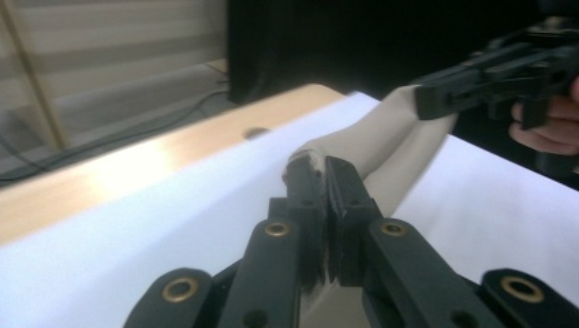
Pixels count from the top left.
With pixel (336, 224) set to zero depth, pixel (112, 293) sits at 0.5ft.
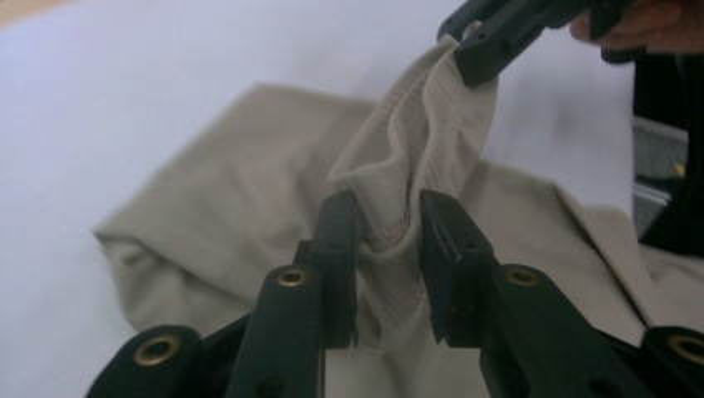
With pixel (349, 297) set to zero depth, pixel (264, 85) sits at 0.7ft.
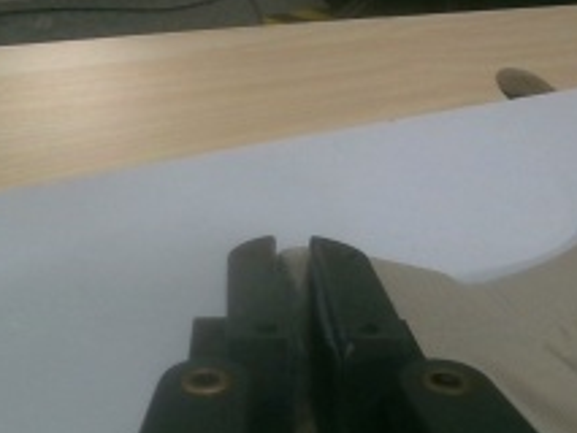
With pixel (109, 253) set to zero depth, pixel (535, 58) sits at 0.8ft.
